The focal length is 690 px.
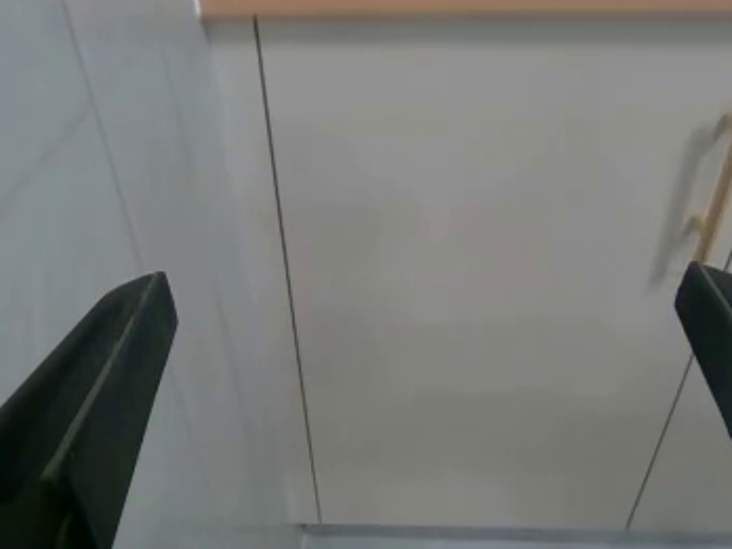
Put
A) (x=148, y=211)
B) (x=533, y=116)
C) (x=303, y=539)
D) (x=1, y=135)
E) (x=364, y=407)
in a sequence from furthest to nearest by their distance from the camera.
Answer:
(x=303, y=539) → (x=364, y=407) → (x=533, y=116) → (x=148, y=211) → (x=1, y=135)

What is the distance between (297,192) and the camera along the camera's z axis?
1.802 ft

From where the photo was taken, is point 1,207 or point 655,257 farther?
point 655,257

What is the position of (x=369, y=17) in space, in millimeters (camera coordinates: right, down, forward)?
(2, -171, 468)

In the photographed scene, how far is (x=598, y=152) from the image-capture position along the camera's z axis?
53.0 cm

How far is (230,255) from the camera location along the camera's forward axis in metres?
0.539

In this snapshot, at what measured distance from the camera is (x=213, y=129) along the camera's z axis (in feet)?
1.594

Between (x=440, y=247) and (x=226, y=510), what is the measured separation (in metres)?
0.281

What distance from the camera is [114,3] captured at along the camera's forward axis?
32.1cm

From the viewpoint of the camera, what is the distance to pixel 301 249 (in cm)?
58.4

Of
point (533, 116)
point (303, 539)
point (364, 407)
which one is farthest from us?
point (303, 539)

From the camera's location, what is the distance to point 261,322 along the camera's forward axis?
0.633 m

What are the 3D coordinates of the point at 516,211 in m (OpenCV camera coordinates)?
(0.122, -0.051, 0.562)

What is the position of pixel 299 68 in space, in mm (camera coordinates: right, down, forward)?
(-47, -143, 488)

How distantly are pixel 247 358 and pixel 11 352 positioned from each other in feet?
1.154

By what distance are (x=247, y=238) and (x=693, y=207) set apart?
1.212 feet

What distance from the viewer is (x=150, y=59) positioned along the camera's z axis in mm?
364

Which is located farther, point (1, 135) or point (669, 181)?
point (669, 181)

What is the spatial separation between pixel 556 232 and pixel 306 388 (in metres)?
0.290

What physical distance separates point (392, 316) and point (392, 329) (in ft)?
0.051

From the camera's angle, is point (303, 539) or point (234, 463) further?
point (303, 539)

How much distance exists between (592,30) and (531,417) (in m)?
0.403

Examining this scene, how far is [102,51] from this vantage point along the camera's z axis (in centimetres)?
30.9
